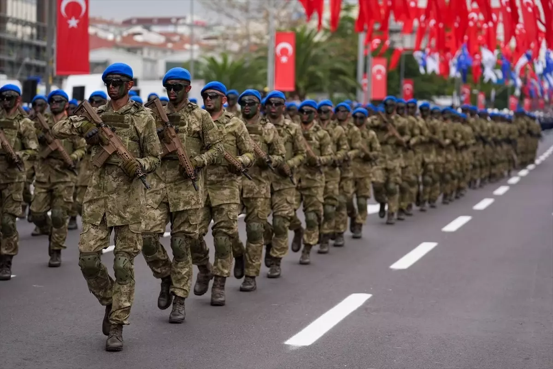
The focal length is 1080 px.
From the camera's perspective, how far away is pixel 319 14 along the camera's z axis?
853 inches

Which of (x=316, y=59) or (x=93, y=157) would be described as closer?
(x=93, y=157)

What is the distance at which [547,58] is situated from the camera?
42.3 meters

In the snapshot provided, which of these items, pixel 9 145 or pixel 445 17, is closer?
pixel 9 145

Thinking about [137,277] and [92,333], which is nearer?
[92,333]

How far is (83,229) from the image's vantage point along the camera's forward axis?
7672 millimetres

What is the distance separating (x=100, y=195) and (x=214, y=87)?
217 centimetres

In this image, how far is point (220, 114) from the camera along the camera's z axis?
31.4 feet

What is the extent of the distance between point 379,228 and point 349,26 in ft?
144

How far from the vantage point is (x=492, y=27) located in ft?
109

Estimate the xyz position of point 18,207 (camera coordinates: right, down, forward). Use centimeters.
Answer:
(-264, 23, 1103)

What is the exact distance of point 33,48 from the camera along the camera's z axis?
54.9m

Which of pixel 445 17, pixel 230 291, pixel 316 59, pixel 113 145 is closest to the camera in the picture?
pixel 113 145

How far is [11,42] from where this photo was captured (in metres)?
53.0

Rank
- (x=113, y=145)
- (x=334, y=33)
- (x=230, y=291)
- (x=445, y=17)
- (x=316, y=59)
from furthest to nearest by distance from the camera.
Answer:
1. (x=334, y=33)
2. (x=316, y=59)
3. (x=445, y=17)
4. (x=230, y=291)
5. (x=113, y=145)

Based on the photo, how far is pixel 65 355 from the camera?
7.32m

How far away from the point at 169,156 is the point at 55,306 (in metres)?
1.76

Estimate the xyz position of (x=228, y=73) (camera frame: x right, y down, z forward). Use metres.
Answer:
(-2.47, -5.75, 55.72)

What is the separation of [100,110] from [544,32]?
24.5m

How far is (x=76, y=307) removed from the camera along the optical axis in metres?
9.22

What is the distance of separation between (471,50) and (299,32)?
13.5 metres

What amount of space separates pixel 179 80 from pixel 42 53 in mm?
48495

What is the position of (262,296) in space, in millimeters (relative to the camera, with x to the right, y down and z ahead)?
(-127, 1042, 10047)
